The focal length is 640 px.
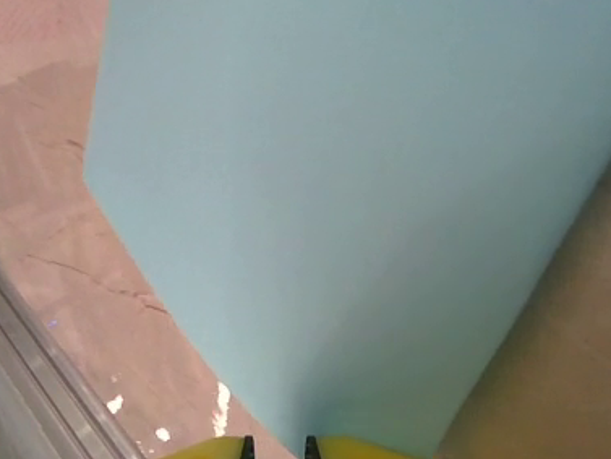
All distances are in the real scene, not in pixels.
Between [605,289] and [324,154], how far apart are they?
0.034 metres

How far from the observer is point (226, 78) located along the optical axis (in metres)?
0.087

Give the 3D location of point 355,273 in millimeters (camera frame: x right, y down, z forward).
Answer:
(6, 5, 78)

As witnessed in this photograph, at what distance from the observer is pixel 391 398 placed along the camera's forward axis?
8.1cm

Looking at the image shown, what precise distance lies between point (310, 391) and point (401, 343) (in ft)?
0.071

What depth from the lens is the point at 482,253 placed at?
6.5 centimetres

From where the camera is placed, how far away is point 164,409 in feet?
0.554

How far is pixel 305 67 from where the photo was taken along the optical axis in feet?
0.244

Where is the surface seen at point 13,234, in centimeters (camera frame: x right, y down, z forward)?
(-10.6, 0.2, 22.6)

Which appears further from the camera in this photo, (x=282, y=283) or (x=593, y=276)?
(x=282, y=283)

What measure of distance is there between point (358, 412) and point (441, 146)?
4.0cm

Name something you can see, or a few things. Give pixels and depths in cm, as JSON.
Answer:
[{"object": "paper", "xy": [407, 112], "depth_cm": 6.5}]

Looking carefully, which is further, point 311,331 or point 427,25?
point 311,331

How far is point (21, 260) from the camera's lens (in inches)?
8.94

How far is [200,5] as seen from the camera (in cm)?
8.7

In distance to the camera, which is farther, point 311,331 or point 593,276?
point 311,331

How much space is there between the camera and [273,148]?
0.275 feet

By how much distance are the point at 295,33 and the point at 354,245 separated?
2.6cm
